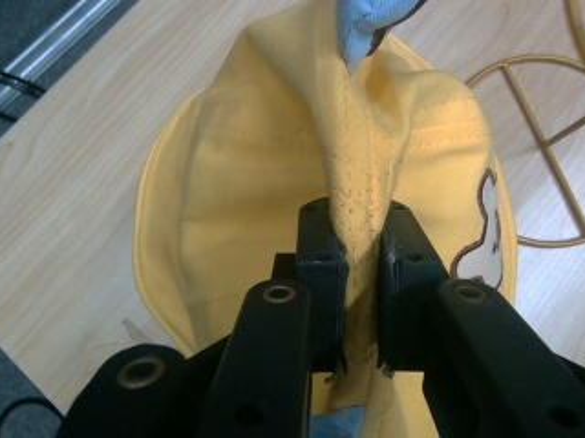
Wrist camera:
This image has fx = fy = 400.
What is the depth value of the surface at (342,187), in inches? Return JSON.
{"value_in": 3.6}
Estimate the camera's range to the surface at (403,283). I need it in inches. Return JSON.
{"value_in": 3.1}
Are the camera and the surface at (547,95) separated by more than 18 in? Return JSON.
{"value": false}
